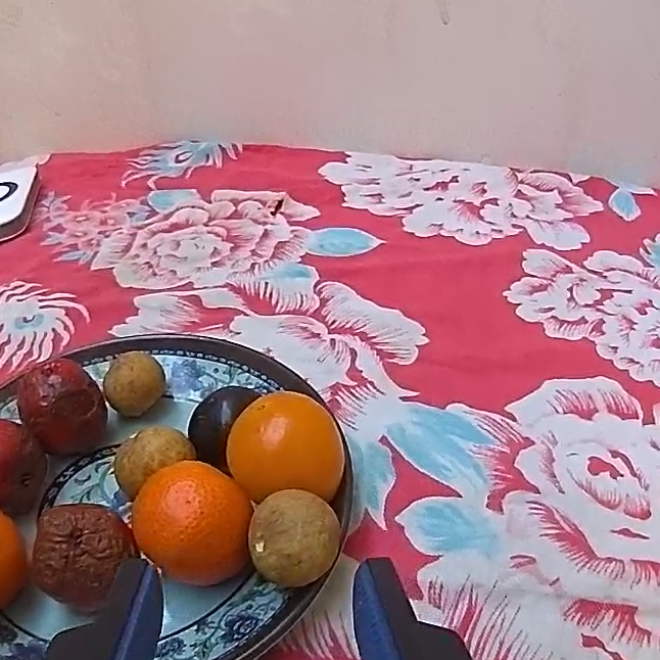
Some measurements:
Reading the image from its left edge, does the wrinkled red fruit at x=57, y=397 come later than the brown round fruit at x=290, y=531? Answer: no
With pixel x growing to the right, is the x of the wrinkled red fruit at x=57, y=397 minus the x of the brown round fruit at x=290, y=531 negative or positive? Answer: negative
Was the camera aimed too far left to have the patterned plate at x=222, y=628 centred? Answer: no
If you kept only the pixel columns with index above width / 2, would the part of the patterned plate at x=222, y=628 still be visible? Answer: no
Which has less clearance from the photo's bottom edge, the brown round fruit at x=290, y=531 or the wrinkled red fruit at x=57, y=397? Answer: the brown round fruit
